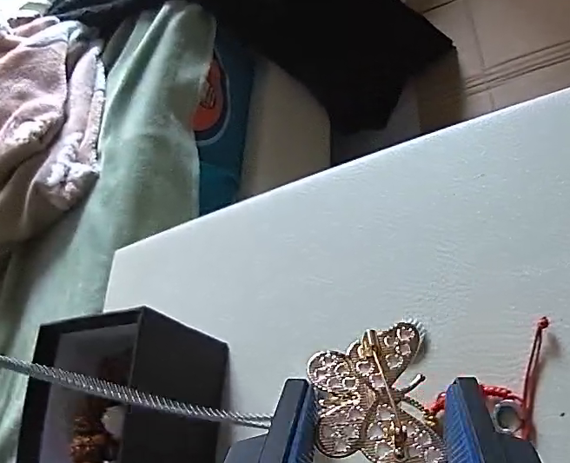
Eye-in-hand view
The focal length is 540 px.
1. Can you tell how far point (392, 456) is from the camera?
~13.4 cm
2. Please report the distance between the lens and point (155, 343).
~23.7 cm
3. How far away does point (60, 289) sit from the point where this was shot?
~42.2 cm
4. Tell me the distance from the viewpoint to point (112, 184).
~45.6 cm
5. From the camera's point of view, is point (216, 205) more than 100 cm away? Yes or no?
no
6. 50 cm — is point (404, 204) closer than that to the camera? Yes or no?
yes
